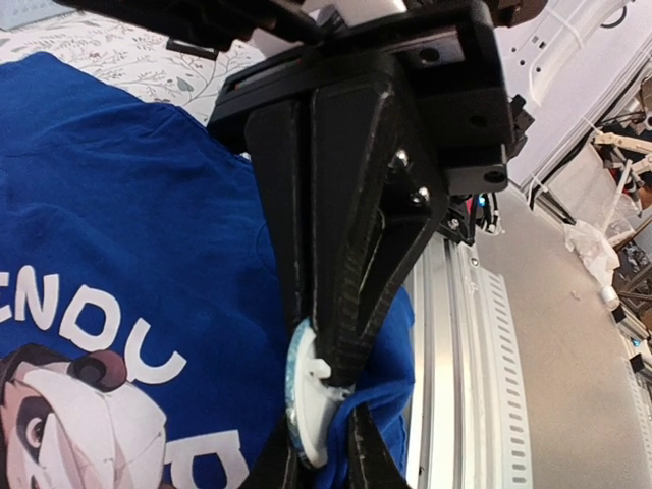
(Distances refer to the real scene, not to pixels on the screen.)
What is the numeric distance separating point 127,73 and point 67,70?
7.0 cm

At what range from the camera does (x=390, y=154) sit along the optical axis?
0.09 metres

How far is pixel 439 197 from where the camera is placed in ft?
0.39

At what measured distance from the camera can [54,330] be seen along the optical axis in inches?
4.97

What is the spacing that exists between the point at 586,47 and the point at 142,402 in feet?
2.33

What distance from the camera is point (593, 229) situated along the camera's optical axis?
0.54 meters

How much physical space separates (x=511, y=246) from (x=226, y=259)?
381 millimetres

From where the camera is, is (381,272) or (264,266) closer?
(381,272)

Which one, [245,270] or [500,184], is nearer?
[500,184]

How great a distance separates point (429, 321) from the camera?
0.26 metres

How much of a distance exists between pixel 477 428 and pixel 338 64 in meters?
0.24

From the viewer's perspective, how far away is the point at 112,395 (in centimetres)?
12.0

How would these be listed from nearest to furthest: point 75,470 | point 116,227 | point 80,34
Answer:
point 75,470 < point 116,227 < point 80,34

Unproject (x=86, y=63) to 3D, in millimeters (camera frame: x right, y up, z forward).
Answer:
(-249, 185, 275)

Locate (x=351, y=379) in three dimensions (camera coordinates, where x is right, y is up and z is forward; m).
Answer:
(0.008, -0.039, 0.091)

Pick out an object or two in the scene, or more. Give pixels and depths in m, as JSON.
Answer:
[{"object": "brooch", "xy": [305, 414], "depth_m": 0.072}]

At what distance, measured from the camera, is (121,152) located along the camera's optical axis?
215 millimetres

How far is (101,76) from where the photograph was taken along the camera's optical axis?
0.27m
